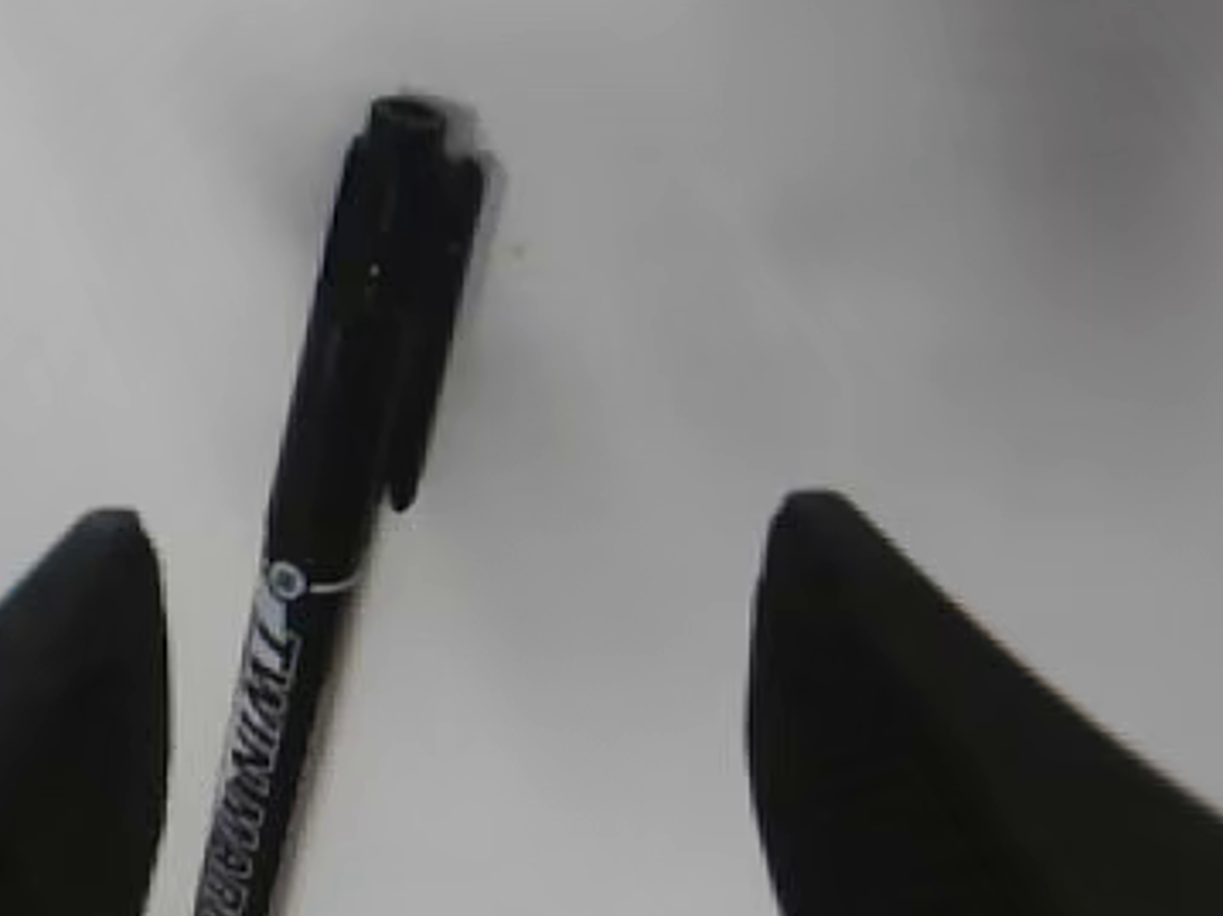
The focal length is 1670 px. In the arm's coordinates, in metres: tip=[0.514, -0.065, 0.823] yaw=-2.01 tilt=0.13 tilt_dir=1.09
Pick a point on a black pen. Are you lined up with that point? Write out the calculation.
Black pen: at (410, 195)
Where the gripper would land: (521, 334)
Error right in the picture ≈ -0.010 m
Error up in the picture ≈ 0.017 m
Picture right, in the arm's axes = (cos(yaw), sin(yaw)) = (cos(-2.01), sin(-2.01)) = (-0.425, -0.905)
Picture up, in the arm's axes = (-sin(yaw), cos(yaw)) = (0.905, -0.425)
Move = error right · picture right + error up · picture up = -0.010 · (-0.425, -0.905) + 0.017 · (0.905, -0.425) = (0.020, 0.002) m
Goal = tip + move = (0.514, -0.065) + (0.020, 0.002) = (0.534, -0.063) m
Distance to move = √(0.020² + 0.002²) = 0.02010 m
Lined up (within 0.02 m)? 0.02010 ≥ 0.02, so no
